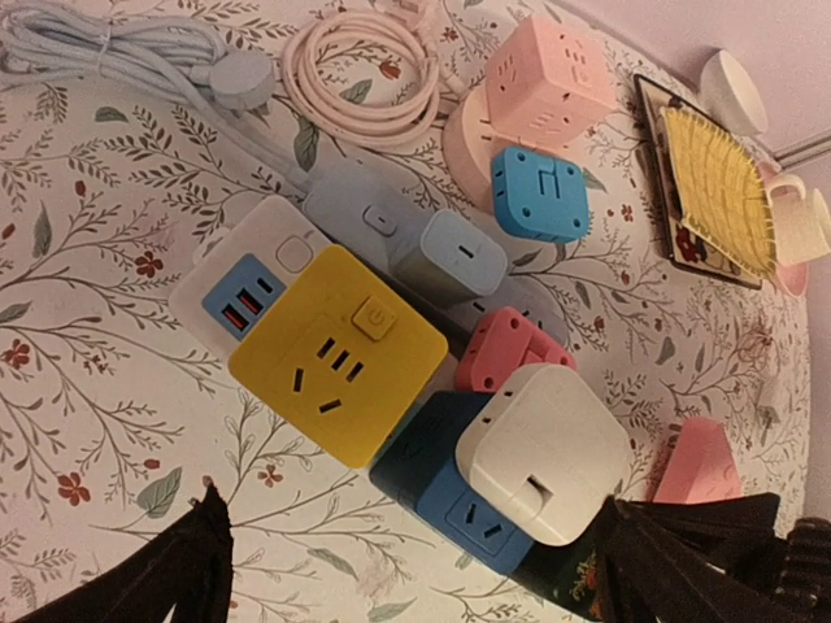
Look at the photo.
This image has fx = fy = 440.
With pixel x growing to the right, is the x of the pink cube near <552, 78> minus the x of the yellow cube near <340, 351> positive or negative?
positive
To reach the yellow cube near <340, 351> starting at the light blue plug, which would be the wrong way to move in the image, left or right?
right
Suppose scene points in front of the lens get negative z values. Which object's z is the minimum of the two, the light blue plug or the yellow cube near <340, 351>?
the light blue plug
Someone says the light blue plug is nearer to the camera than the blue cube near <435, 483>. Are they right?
no
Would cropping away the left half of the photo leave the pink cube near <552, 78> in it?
yes
